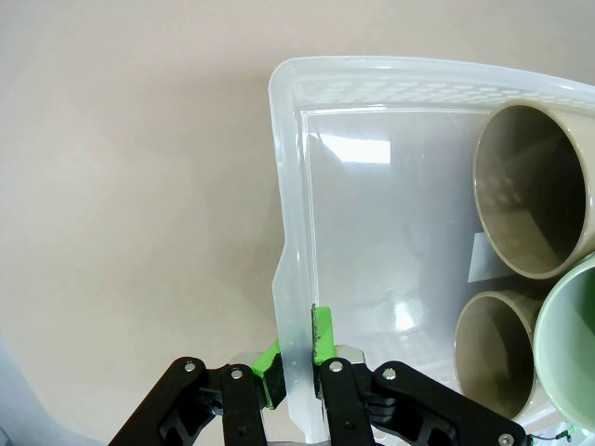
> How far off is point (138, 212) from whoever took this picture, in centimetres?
about 22 centimetres
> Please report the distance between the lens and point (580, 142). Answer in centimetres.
about 10 centimetres
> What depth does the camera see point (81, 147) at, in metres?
about 0.20 metres
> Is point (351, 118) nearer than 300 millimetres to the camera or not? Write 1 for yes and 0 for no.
1
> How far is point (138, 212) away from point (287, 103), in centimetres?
about 16 centimetres
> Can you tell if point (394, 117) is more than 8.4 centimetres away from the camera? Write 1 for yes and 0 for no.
1
